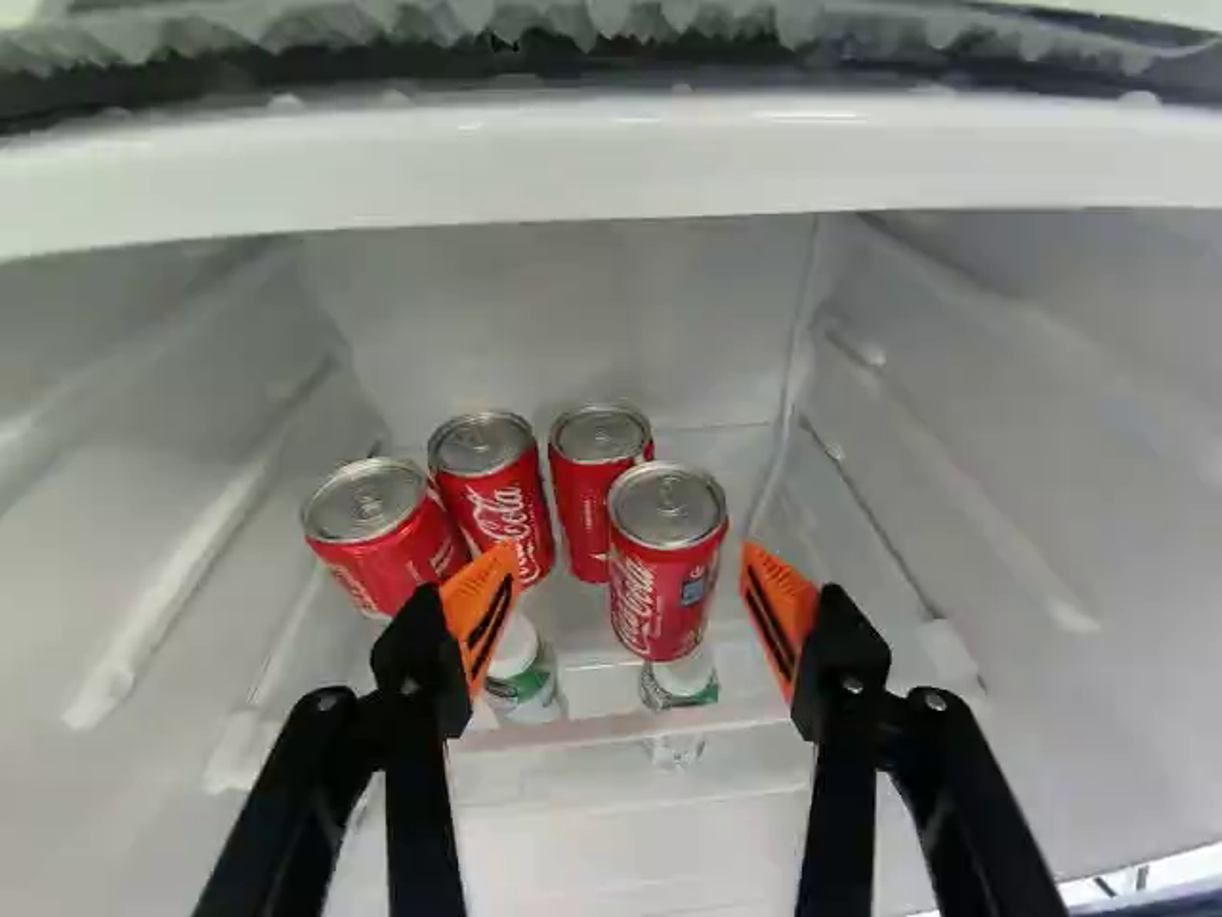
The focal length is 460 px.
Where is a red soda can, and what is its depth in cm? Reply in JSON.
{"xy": [596, 440], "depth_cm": 23.9}
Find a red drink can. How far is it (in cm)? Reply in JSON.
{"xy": [663, 505], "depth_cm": 20.5}
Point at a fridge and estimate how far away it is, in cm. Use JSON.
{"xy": [898, 285], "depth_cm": 28.2}
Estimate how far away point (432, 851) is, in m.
0.084
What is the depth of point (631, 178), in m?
0.075
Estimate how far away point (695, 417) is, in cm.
42.6
